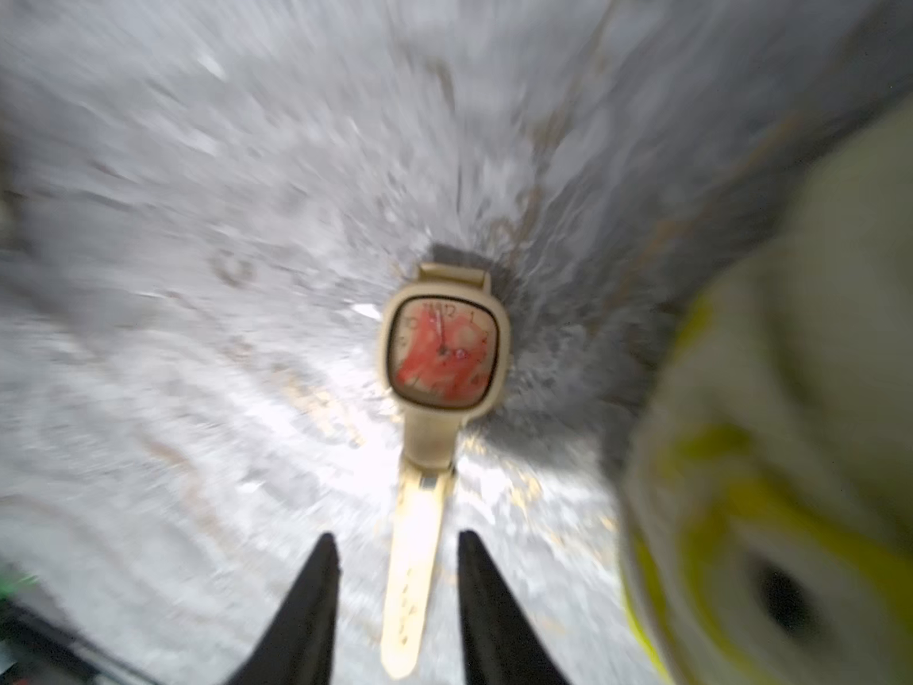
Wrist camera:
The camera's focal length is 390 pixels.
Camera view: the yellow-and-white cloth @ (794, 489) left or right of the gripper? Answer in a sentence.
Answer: With the gripper as reference, the yellow-and-white cloth @ (794, 489) sits to the right.
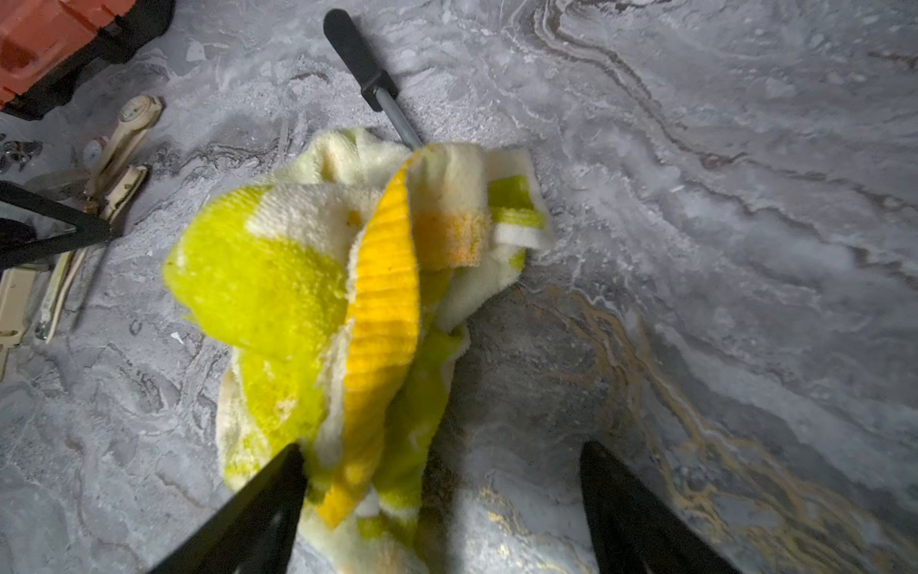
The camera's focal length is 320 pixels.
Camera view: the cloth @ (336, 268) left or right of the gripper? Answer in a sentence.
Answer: With the gripper as reference, the cloth @ (336, 268) sits to the left.
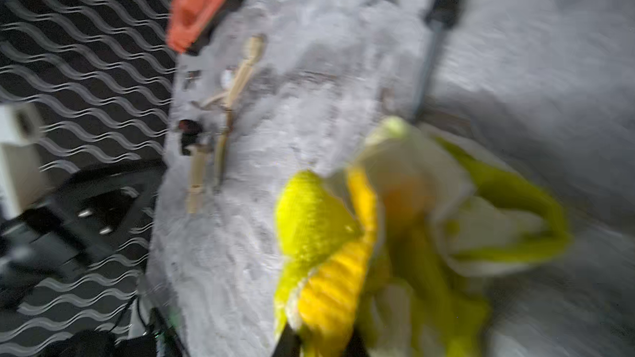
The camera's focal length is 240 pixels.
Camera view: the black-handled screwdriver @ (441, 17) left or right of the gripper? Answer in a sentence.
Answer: With the gripper as reference, the black-handled screwdriver @ (441, 17) sits to the right.
